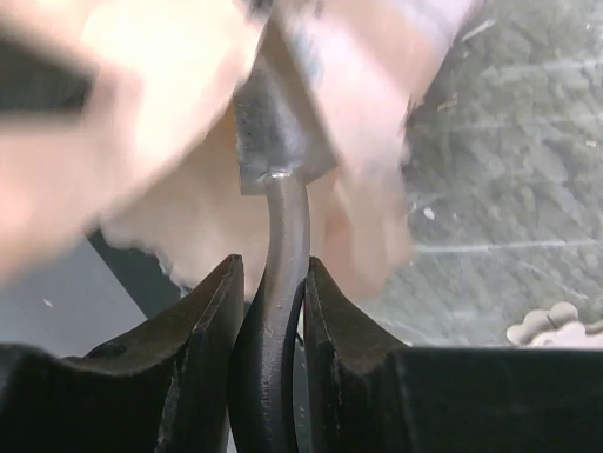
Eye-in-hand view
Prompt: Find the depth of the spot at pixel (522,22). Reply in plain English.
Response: 0.237 m or so.

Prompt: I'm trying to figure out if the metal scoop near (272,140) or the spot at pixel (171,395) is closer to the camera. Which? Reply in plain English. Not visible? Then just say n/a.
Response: The closer one is the spot at pixel (171,395).

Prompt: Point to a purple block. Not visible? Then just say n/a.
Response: n/a

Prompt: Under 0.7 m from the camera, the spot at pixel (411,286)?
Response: yes

